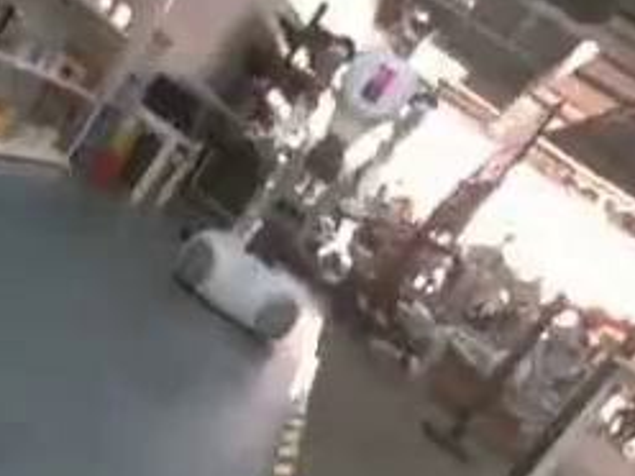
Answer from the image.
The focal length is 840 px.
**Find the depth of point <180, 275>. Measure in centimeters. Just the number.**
350.6

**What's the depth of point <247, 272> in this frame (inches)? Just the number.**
138.2

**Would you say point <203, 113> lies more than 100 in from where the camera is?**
yes

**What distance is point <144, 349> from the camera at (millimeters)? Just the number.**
2306

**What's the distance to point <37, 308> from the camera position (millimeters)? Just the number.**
2014

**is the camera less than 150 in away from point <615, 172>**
no

